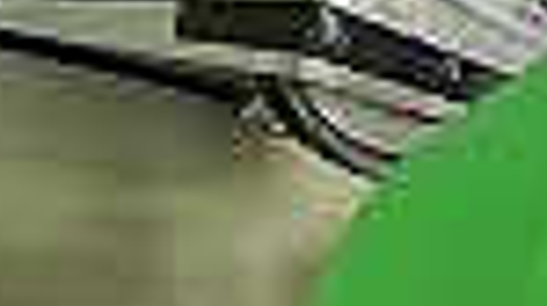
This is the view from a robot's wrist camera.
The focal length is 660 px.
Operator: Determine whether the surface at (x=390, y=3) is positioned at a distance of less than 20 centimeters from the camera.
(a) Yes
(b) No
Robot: (b) No
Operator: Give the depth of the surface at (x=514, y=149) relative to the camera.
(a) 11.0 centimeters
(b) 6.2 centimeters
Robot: (a) 11.0 centimeters
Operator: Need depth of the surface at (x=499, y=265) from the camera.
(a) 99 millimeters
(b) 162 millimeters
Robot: (a) 99 millimeters
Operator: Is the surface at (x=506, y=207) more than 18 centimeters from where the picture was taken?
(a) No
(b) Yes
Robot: (a) No
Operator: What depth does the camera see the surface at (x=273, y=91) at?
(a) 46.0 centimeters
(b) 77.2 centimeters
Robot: (a) 46.0 centimeters
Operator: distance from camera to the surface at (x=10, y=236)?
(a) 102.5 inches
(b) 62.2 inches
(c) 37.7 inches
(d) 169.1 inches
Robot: (c) 37.7 inches
